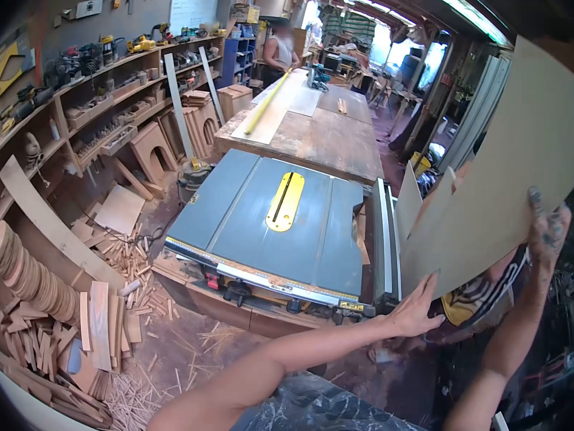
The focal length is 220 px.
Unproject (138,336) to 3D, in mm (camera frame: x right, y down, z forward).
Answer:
(-1009, 824, 1075)

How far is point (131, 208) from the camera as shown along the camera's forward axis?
5.385 feet

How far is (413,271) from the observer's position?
64.1cm

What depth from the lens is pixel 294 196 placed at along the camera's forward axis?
0.89 metres

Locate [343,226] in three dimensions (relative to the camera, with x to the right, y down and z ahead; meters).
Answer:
(0.217, 0.043, 0.835)

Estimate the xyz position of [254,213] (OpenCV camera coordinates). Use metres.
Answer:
(-0.116, -0.006, 0.796)

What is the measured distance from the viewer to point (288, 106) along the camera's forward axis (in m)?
1.56

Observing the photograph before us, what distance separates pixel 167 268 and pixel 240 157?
0.63m

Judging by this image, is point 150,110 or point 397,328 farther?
point 150,110

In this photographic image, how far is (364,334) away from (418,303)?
118 millimetres

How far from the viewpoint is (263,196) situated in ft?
2.80

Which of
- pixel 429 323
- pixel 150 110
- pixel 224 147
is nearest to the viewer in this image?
pixel 429 323

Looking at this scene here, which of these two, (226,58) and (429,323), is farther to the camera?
(226,58)

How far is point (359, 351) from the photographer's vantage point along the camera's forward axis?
1247mm

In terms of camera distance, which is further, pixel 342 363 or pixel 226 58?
pixel 226 58

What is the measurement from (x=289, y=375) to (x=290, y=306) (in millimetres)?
244

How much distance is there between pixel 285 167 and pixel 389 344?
54.98 inches

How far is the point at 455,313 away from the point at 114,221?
2.34m

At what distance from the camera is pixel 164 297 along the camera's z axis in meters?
1.31

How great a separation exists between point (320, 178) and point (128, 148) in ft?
5.72

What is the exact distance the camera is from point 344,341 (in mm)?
345

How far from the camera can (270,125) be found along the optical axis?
4.185 ft

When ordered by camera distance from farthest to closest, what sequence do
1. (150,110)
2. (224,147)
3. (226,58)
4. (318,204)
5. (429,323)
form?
(226,58) > (150,110) > (224,147) > (318,204) > (429,323)
